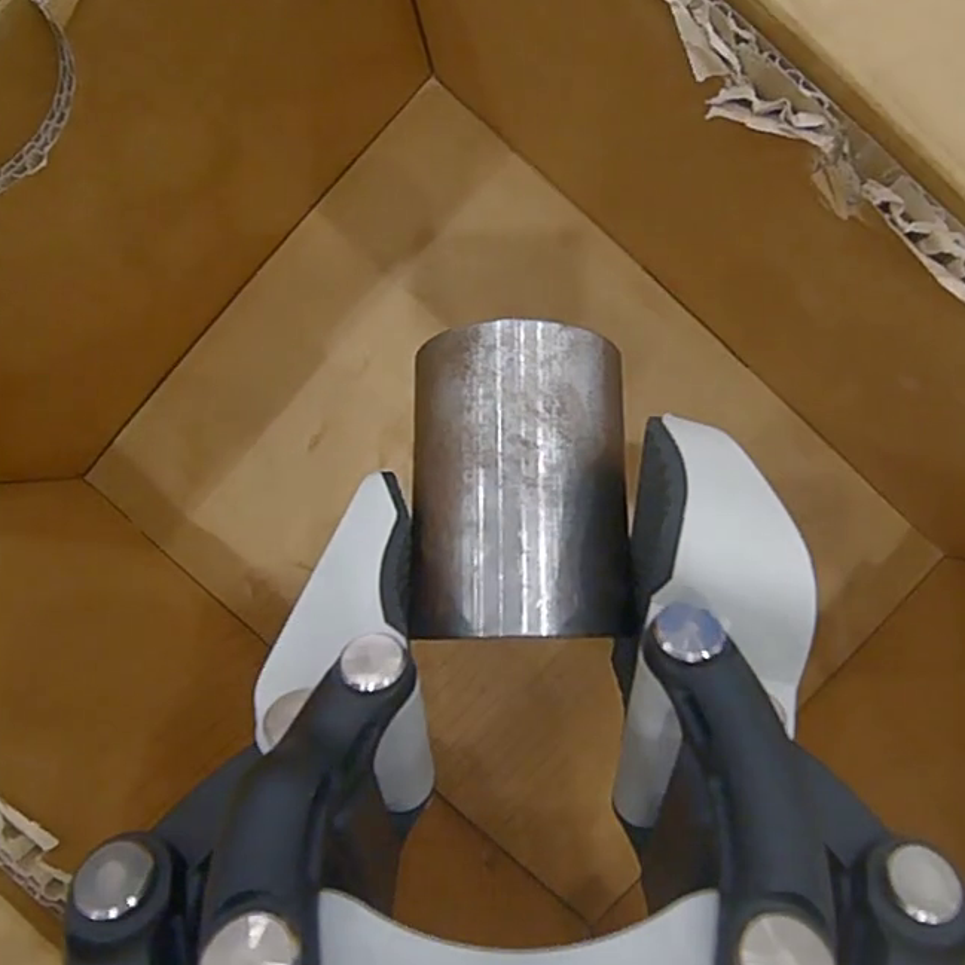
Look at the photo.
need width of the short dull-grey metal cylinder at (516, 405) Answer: 3.4 cm
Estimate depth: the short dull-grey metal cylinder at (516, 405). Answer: 11.2 cm
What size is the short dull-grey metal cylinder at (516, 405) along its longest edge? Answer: 4.8 cm
